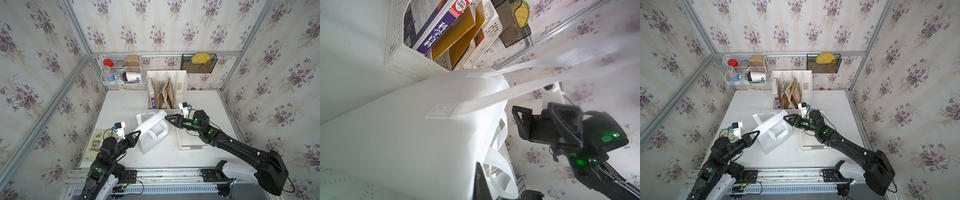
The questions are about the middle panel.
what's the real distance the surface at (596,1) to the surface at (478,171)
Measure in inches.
roughly 43.7 inches
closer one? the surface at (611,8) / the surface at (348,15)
the surface at (348,15)
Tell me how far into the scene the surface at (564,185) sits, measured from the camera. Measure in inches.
roughly 28.1 inches
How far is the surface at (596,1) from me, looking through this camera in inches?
roughly 29.4 inches
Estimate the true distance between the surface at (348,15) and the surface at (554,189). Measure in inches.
roughly 43.0 inches
